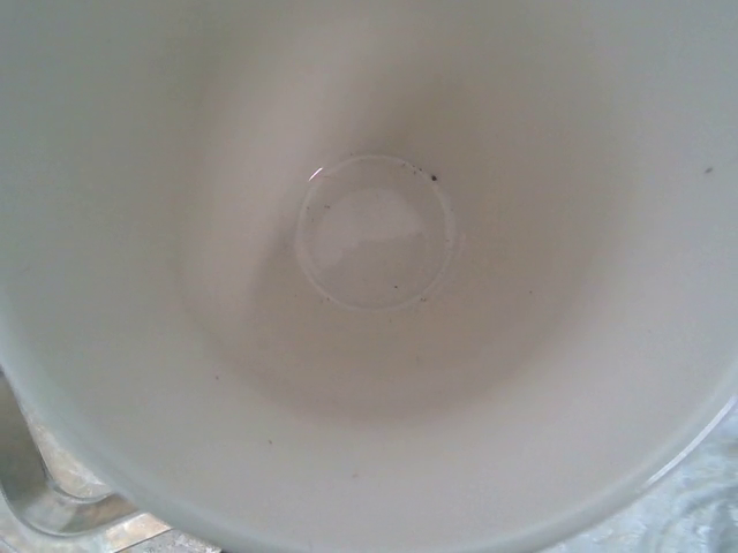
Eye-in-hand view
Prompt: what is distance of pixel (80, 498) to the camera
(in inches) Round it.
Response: Around 7 inches.

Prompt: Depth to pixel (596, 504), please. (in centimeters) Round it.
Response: Around 5 centimeters.

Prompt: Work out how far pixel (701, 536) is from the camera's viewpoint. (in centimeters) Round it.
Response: Pixel (701, 536) sits about 17 centimeters away.

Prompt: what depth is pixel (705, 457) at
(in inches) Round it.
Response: 7 inches.

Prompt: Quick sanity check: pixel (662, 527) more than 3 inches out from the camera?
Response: yes

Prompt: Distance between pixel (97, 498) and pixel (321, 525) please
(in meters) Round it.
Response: Looks like 0.17 meters.

